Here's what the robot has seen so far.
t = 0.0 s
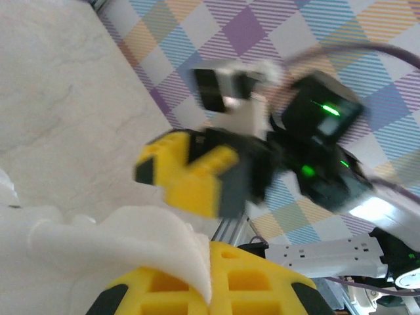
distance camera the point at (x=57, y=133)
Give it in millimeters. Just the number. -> 440
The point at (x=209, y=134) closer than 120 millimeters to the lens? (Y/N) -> N
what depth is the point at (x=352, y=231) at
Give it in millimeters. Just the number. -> 739
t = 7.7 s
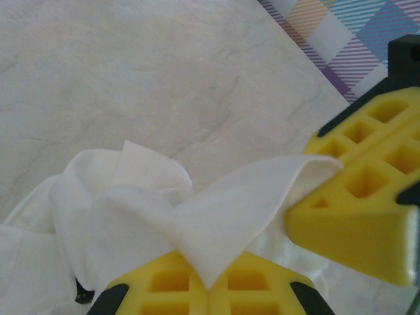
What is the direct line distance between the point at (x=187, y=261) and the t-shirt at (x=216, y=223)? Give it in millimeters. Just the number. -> 13
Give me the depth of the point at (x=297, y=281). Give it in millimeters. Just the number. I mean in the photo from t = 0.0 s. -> 63
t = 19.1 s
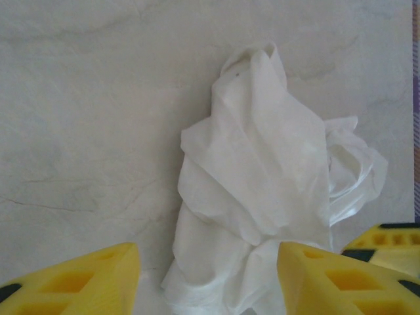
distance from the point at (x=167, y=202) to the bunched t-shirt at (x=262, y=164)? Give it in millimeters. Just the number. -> 100
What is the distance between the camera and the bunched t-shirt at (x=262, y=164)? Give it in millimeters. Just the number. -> 216
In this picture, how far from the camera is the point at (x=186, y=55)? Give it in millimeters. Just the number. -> 264
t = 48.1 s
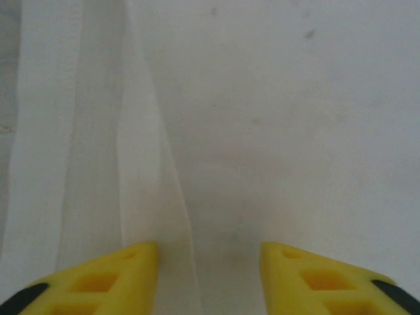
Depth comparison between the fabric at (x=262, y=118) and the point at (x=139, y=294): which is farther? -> fabric at (x=262, y=118)
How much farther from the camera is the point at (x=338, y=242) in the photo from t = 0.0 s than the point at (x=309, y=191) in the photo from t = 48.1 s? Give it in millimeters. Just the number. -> 352
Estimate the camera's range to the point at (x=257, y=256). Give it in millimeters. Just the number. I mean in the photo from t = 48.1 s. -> 100
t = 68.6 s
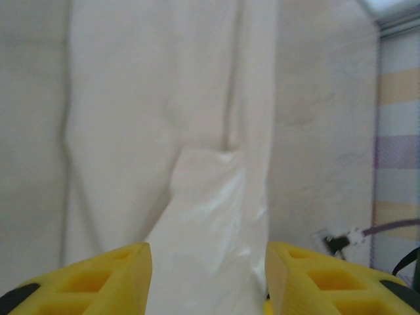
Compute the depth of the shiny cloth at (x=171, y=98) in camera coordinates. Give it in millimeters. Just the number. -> 253
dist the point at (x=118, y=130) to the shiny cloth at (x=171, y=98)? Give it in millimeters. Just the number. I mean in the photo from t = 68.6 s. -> 64
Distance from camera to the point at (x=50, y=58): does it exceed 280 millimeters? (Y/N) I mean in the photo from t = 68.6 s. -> N
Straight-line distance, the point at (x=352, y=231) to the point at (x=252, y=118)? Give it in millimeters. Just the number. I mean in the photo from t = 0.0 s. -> 683
